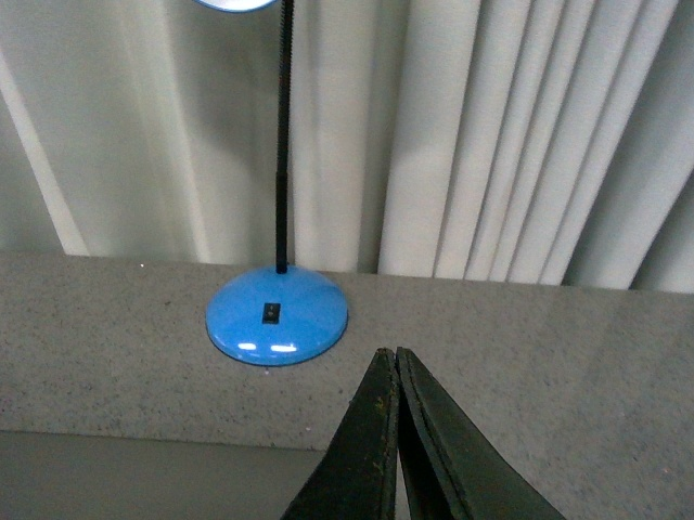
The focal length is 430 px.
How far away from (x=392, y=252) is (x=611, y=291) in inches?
10.20

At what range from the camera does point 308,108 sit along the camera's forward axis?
0.389 metres

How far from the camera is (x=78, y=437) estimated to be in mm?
308

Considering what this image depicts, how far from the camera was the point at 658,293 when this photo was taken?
0.500 m

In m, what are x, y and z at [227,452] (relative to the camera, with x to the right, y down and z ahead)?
(-0.085, 0.132, 0.303)

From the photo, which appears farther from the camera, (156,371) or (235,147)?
(235,147)

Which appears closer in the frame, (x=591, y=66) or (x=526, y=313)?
(x=591, y=66)

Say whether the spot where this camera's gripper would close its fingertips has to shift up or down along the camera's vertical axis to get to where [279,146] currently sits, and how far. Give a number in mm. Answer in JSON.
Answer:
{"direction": "up", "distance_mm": 128}

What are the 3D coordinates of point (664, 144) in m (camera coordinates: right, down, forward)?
(0.306, -0.117, 0.413)

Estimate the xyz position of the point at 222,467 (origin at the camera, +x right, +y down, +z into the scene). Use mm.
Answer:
(-85, 139, 293)

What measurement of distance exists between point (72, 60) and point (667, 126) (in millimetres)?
565

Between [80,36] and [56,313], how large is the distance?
0.871 feet

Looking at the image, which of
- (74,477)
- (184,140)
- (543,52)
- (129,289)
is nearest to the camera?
(74,477)

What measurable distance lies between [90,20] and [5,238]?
0.297 metres

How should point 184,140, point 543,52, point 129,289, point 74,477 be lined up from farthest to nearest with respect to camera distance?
point 129,289
point 184,140
point 543,52
point 74,477

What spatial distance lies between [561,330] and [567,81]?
0.777ft

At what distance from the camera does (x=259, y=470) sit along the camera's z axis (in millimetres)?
292

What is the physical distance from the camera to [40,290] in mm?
458

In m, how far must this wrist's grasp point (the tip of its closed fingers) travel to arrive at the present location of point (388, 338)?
0.322

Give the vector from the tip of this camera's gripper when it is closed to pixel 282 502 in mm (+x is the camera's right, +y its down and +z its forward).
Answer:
(-50, 130, 175)

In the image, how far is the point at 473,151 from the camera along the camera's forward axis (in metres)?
0.410

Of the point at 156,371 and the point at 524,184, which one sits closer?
the point at 156,371

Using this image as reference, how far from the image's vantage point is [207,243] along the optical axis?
497mm

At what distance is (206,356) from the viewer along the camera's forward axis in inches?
15.22

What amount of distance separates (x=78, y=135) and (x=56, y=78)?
0.056m

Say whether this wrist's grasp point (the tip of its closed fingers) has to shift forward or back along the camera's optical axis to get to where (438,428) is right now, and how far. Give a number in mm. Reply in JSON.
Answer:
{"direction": "back", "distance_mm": 30}

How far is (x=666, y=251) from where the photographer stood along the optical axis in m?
0.496
